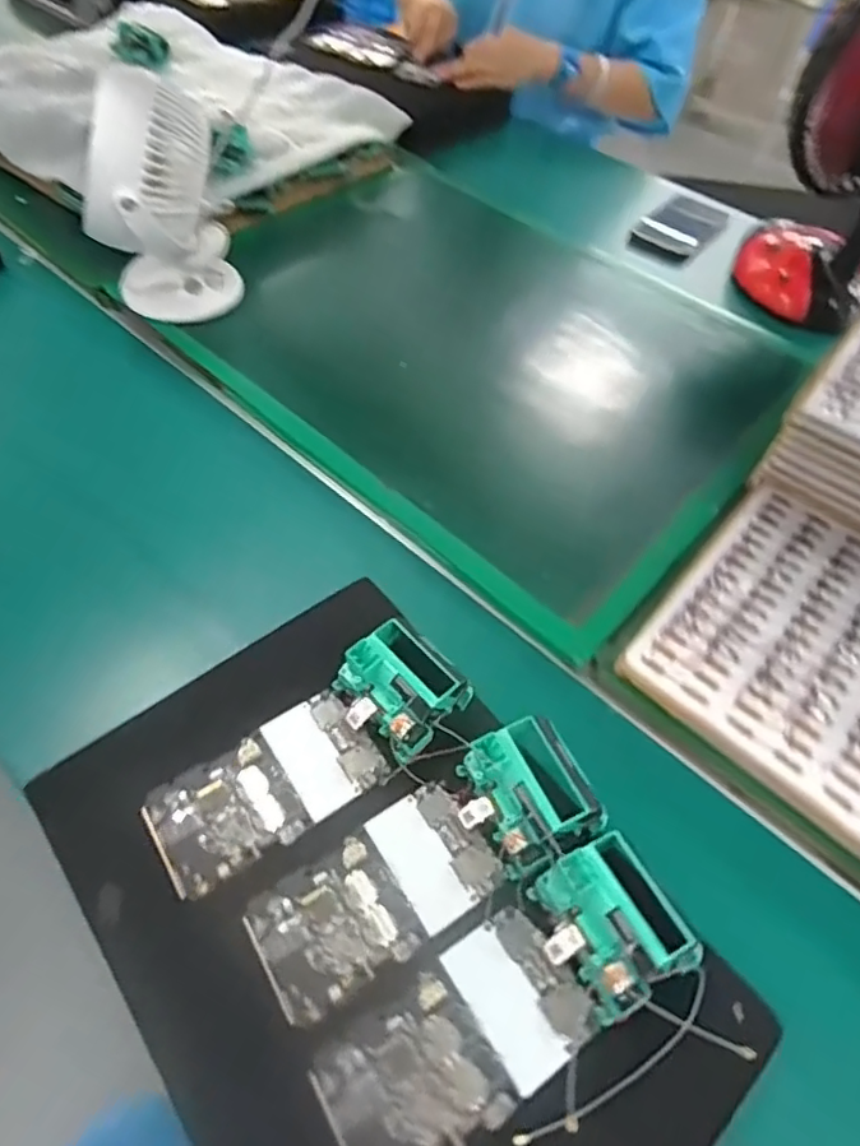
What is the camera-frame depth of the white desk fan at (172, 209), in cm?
62.8
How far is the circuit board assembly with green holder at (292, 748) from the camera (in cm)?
42.7
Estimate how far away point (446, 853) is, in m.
0.372
